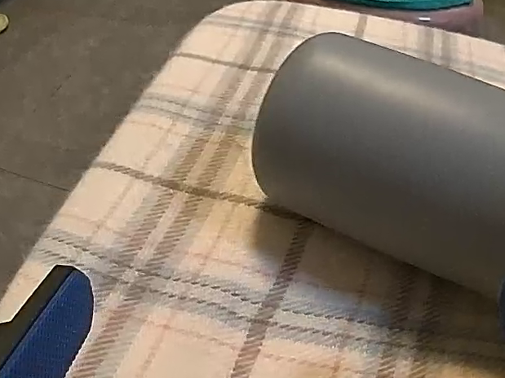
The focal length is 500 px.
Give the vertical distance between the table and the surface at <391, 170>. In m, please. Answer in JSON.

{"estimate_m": 0.052}

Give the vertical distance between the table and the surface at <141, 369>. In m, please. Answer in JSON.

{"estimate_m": 0.000}

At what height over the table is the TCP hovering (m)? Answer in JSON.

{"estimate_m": 0.041}

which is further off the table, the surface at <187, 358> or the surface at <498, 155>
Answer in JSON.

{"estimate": "surface at <498, 155>"}

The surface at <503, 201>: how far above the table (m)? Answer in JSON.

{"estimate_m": 0.056}

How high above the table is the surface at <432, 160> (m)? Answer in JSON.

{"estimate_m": 0.058}

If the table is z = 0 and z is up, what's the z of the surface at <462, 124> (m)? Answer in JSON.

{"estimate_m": 0.065}

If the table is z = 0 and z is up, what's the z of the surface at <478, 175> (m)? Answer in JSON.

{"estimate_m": 0.059}

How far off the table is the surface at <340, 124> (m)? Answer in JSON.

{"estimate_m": 0.057}

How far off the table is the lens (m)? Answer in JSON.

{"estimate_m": 0.152}

